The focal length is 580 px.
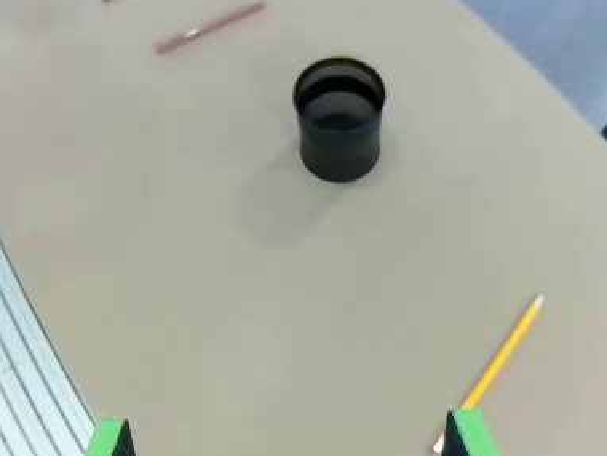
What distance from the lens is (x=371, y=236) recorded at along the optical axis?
564 millimetres

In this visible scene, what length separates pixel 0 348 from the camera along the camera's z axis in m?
0.684

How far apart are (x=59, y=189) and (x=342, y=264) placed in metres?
0.322

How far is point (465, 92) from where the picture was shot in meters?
0.618

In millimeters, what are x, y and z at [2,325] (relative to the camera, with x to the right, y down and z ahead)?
(-400, 126, 695)

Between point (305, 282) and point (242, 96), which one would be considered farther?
point (242, 96)

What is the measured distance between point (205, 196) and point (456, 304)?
0.894 feet

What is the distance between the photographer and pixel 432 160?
59.0 cm

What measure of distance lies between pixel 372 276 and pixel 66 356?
31.5cm

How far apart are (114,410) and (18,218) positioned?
0.809 feet

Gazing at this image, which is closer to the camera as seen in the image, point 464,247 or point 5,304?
point 464,247

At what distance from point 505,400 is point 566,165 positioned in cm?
25.8

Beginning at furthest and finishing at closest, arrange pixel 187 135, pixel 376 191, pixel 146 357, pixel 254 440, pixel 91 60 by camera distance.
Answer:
pixel 91 60
pixel 187 135
pixel 376 191
pixel 146 357
pixel 254 440

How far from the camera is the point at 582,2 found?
1864 millimetres

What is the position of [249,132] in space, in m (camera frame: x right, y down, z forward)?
(-0.057, -0.103, 0.615)

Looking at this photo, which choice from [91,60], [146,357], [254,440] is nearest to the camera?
[254,440]

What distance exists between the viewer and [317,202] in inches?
22.87

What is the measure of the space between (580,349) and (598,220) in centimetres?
13.9

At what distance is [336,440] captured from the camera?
1.627 feet

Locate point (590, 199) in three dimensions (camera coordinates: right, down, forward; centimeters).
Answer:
(30.2, -3.4, 56.4)

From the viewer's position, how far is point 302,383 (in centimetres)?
51.7

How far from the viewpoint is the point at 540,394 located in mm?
497

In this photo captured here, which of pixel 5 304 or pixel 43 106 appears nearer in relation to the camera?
pixel 43 106
